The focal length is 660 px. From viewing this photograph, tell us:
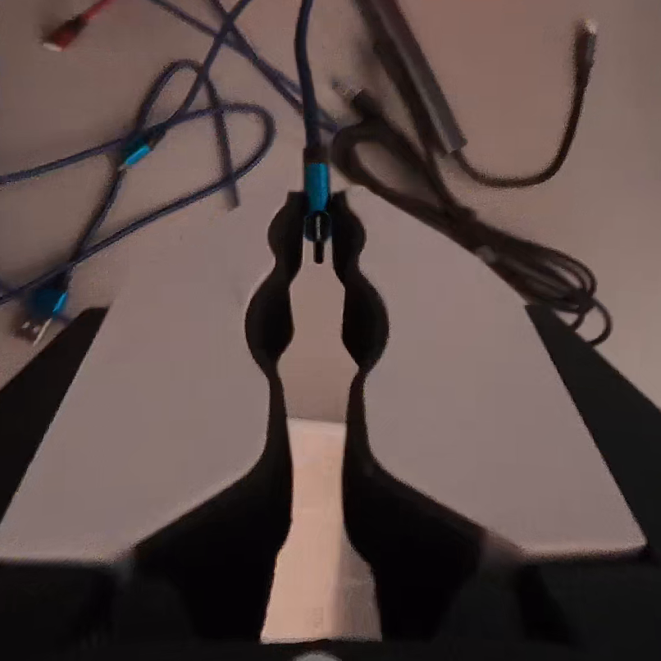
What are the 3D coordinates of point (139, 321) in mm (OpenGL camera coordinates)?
(-27, 2, -94)

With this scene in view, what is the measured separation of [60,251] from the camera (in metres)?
0.318

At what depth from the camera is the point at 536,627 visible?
6.6 centimetres

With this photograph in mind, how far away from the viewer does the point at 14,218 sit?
30.9 cm

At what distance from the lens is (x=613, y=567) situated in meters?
0.067

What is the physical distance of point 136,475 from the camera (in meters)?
0.074

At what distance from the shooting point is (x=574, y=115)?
428 mm

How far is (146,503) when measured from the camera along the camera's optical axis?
7.2cm

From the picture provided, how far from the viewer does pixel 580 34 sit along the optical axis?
435mm

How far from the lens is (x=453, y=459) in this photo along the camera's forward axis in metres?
0.076
